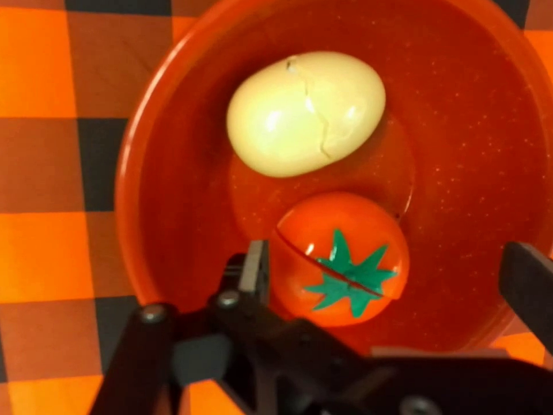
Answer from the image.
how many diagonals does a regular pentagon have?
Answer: A regular pentagon has five diagonals.
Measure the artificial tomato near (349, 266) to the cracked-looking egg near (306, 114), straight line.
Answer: 2.4 in
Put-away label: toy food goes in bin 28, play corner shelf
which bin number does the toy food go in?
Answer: Bin 28
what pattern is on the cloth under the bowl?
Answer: It has a checked pattern of orange, brown and black squares.
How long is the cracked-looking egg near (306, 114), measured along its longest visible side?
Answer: 2.5 in
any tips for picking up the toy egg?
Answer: Grip gently across its narrower width
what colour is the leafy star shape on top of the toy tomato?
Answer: Green
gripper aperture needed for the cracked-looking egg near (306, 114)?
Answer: 1.7 in
